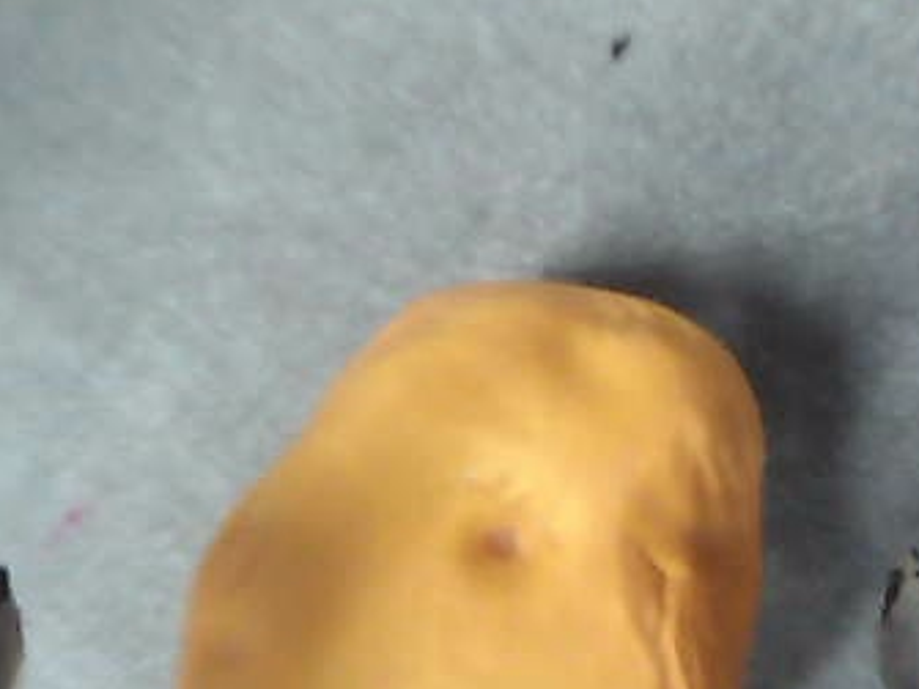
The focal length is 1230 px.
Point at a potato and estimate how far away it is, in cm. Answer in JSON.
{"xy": [475, 629], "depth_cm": 12.4}
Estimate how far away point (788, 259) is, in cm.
17.6
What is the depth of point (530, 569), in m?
0.125
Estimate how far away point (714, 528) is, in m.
0.131
